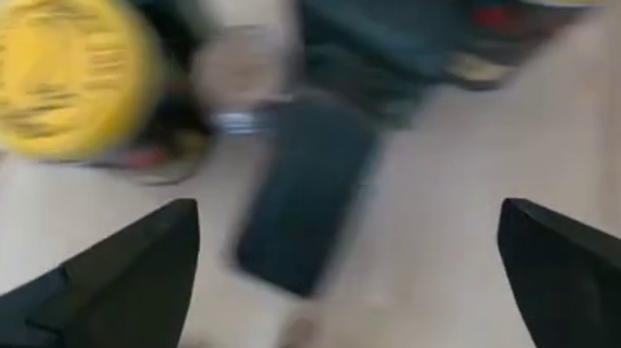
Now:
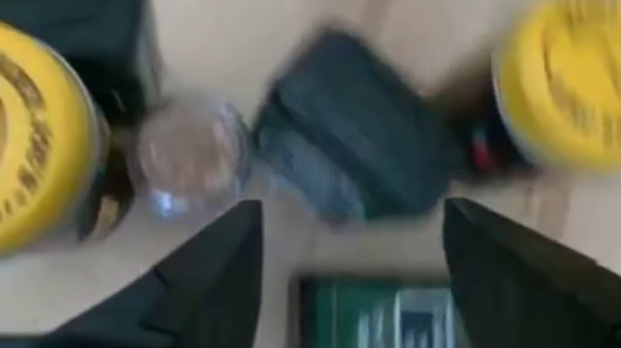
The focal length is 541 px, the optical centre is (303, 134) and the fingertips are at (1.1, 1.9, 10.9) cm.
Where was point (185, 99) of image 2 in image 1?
[233, 31]
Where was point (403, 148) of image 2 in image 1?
[410, 24]
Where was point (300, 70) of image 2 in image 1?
out of view
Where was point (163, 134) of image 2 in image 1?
[215, 60]
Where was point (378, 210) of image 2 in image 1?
[401, 86]
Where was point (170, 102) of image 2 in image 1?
[221, 35]
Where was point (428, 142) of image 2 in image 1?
[435, 15]
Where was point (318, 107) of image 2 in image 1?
[328, 2]
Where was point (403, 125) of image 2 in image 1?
[407, 5]
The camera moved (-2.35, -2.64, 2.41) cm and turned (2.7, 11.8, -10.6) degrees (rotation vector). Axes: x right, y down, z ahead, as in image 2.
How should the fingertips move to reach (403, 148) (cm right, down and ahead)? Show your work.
Match in image 1: (410, 24)
Lens distortion: small
Without the rotation = (410, 24) rotated by (-2.7, -11.8, 10.6) degrees = (313, 63)
Shift in x = 313 - 403 = -90 px
Pixels from centre = 313 - 303 = 10 px
Depth = (focal length * move right - pixels from centre * move ahead) / shift = (541 * (-2.35) - 10 * 2.41) / (-90) = (-1271.35 - 24.1) / (-90) = -1295.45 / (-90) = 14.4 cm
Right of the camera = (x - centre x) * depth / focal length = (403 - 303) * 14.4 / 541 = 2.7 cm
Down from the camera = (y - centre y) * depth / focal length = (148 - 134) * 14.4 / 541 = 0.4 cm
Offset = (right, down, depth) - fingertips = (2.7, 0.4, 14.4) - (1.1, 1.9, 10.9) = (1.6, -1.5, 3.5) cm
Is that point where the fingertips would close? no
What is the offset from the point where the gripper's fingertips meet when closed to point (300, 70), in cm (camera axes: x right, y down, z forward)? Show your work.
Match in image 1: out of view, so can't triangulate
Depth by eye: about 14.5 cm
Right of the camera = (x - centre x) * depth / focal length = (300 - 303) * 14.5 / 541 = -0.1 cm
Down from the camera = (y - centre y) * depth / focal length = (70 - 134) * 14.5 / 541 = -1.7 cm
Offset = (right, down, depth) - fingertips = (-0.1, -1.7, 14.5) - (1.1, 1.9, 10.9) = (-1.2, -3.6, 3.6) cm
Is that point where the fingertips would close? no
